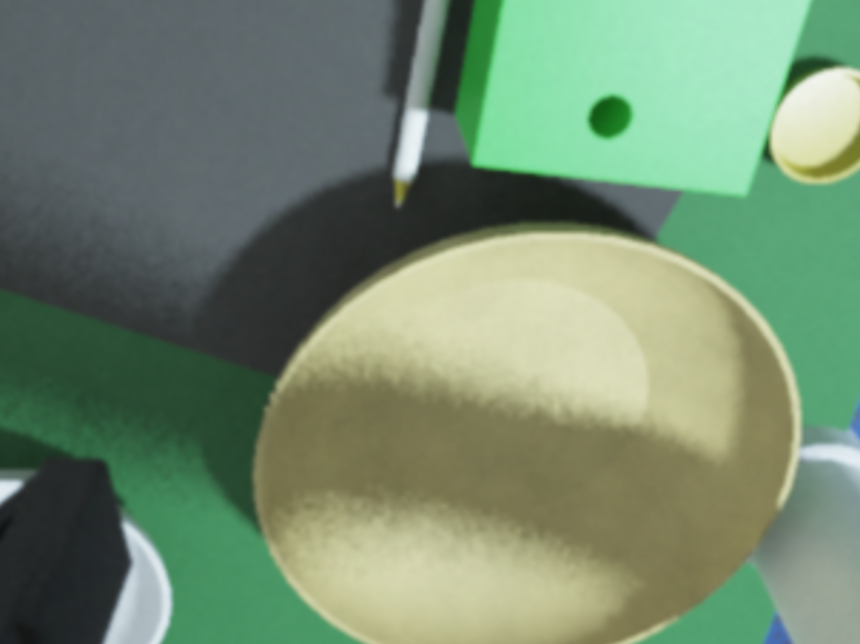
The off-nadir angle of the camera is 31°.
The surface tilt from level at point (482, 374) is 0°.
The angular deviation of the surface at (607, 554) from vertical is 48°.
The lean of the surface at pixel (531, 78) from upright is 90°.
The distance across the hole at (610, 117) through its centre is 1.8 centimetres.
